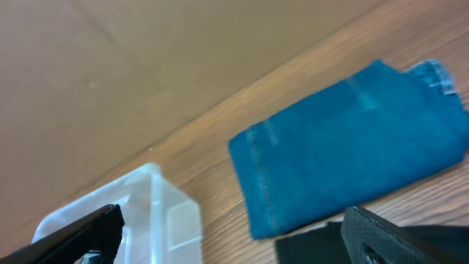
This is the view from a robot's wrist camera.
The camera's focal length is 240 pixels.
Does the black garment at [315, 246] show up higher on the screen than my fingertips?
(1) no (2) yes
1
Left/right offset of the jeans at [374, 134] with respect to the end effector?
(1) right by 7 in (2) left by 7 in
1
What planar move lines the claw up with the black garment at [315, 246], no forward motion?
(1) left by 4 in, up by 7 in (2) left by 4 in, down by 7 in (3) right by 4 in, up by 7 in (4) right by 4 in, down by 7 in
4
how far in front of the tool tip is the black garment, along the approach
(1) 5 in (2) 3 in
1
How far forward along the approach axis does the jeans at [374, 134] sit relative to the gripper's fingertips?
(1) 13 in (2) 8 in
2
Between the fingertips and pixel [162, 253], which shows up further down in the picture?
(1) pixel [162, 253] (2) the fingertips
1
